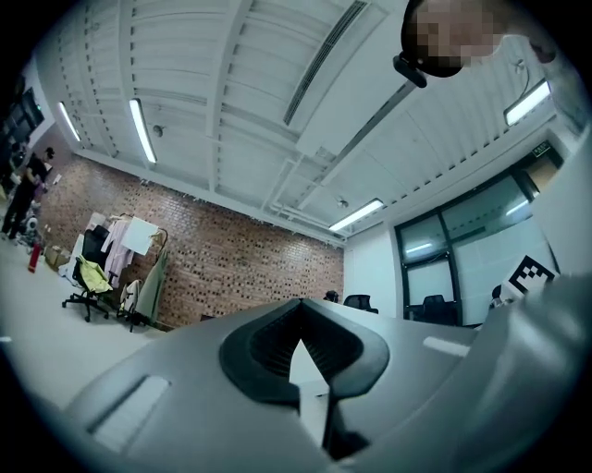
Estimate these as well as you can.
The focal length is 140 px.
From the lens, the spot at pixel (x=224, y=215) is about 2.54 m away.
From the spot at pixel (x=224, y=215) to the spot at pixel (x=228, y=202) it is 0.30 m.
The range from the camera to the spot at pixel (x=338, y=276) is 3.26 m.
